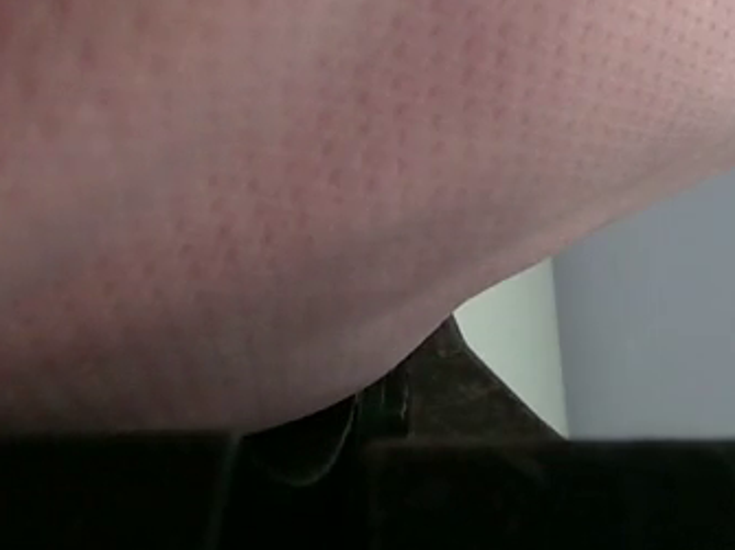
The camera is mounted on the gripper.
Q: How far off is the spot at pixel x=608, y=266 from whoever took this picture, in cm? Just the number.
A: 102.1
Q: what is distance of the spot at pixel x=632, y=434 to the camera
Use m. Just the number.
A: 1.029
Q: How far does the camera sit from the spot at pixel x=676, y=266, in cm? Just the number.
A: 99.7
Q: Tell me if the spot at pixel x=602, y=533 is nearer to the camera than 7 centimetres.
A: yes
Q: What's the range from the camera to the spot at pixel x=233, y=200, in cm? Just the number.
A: 6.3
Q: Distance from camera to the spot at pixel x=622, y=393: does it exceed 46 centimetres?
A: yes
